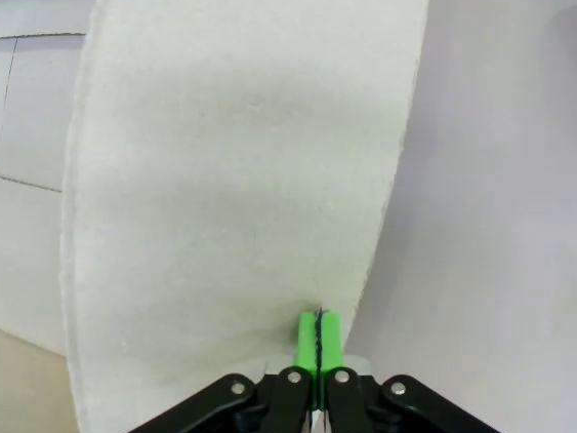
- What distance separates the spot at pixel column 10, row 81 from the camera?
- Seen from the camera, the spot at pixel column 10, row 81 lies at a depth of 18 centimetres.
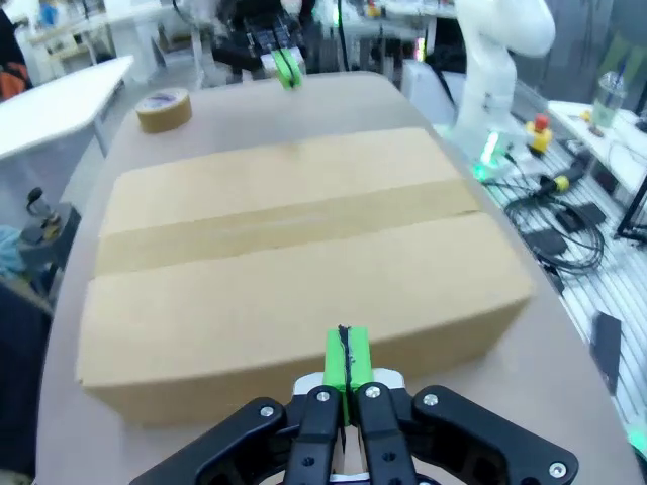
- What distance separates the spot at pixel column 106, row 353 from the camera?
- Seen from the camera, the spot at pixel column 106, row 353 lies at a depth of 22 centimetres.
